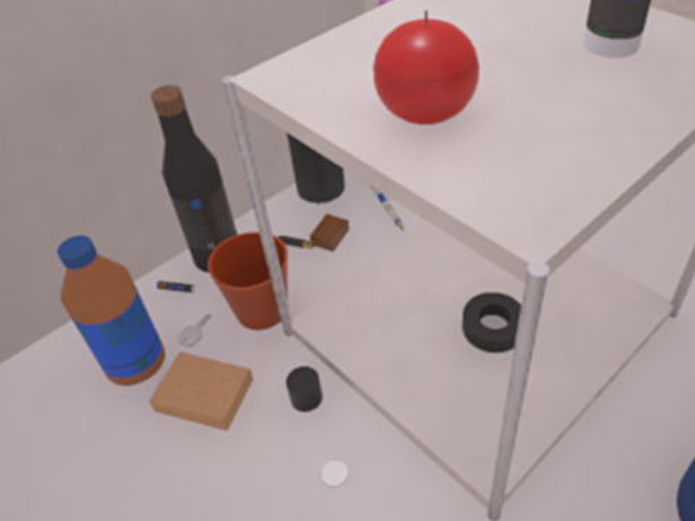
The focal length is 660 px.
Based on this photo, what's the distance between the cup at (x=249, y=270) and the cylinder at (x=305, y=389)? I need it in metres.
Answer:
0.172
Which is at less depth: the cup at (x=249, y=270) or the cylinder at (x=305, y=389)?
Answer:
cylinder
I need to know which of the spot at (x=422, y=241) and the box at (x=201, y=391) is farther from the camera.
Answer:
spot at (x=422, y=241)
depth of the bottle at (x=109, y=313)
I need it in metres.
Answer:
0.618
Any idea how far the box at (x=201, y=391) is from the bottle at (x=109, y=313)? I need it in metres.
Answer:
0.117
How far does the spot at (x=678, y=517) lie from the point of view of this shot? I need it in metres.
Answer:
0.553
